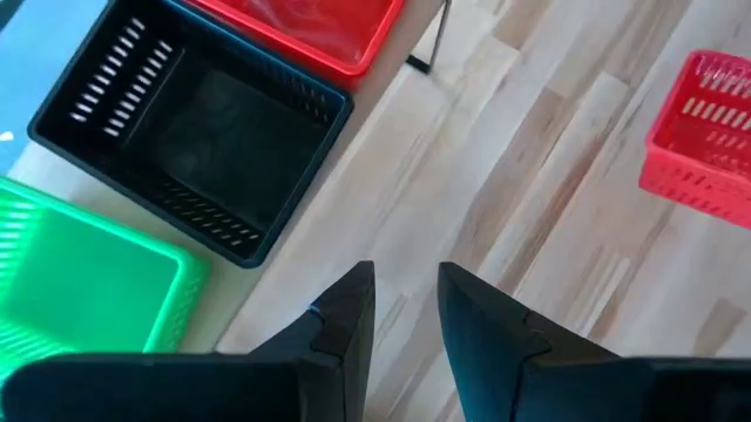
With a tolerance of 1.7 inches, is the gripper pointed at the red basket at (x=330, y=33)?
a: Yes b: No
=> b
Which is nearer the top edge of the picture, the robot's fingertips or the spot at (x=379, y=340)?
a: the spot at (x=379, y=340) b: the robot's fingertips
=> b
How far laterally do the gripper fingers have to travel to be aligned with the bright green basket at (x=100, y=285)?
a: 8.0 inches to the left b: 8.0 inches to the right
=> a
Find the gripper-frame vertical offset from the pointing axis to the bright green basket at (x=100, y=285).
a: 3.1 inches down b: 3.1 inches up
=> a
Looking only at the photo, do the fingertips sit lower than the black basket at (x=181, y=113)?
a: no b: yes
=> b
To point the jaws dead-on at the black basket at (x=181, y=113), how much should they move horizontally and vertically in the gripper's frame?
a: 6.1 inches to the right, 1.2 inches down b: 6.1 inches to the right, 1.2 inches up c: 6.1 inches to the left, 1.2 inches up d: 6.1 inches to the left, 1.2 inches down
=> c
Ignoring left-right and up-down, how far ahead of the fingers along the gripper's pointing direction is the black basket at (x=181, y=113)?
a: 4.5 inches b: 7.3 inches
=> b
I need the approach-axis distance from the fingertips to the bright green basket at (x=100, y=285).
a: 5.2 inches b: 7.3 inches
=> a
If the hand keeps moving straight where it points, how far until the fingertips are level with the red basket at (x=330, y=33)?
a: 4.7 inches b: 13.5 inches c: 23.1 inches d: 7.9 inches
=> d
